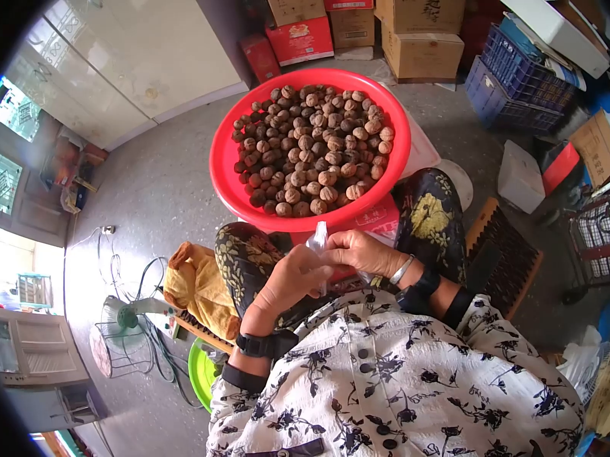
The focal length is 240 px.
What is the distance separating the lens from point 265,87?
0.61 m

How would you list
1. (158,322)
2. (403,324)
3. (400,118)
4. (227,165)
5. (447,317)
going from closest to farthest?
(403,324)
(447,317)
(400,118)
(227,165)
(158,322)

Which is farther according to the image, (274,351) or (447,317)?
(447,317)

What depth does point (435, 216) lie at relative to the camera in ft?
1.33

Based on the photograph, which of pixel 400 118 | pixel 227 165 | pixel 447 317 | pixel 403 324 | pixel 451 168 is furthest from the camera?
pixel 451 168

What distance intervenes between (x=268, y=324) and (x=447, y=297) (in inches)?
11.45

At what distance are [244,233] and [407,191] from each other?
1.184ft

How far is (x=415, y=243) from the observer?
1.383 ft

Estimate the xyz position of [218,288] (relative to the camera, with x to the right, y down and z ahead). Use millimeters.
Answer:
(-230, 156, 578)

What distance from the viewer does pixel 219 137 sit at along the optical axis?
567mm

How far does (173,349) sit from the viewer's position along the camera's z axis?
38.62 inches

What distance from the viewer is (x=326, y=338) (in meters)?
0.30

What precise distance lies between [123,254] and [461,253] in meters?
1.75

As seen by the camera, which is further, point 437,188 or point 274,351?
point 437,188

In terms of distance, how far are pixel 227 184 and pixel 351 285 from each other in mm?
382

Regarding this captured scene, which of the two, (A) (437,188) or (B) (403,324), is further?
(A) (437,188)

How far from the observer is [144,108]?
134.2 cm

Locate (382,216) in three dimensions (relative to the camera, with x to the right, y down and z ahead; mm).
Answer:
(194, -31, 564)

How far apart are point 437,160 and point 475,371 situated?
0.56 metres

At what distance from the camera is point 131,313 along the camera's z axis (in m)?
0.75

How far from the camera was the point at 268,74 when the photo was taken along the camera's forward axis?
1.20 m

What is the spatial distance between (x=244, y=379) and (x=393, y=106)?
2.096 feet

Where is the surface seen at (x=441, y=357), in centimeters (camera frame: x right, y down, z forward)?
(15.1, 14.7, 20.3)
